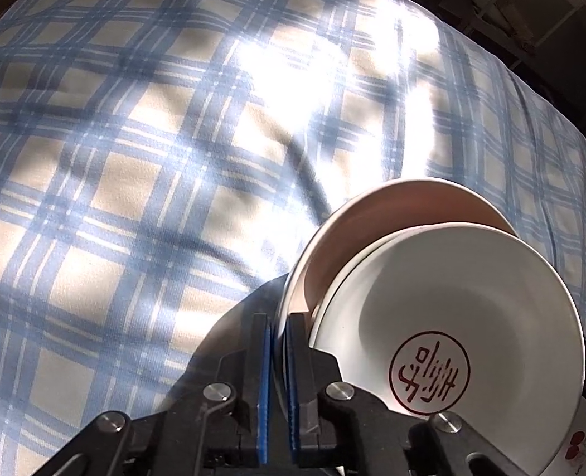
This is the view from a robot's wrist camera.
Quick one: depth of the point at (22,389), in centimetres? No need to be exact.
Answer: 11 cm.
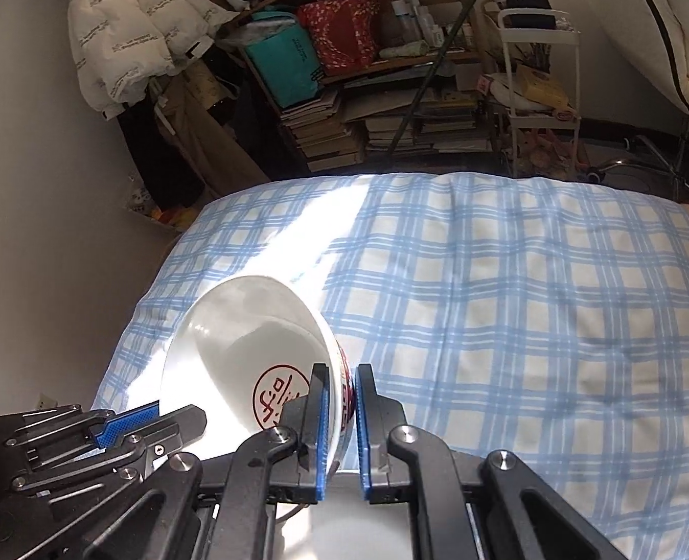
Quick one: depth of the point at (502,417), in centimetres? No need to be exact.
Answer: 20 cm.
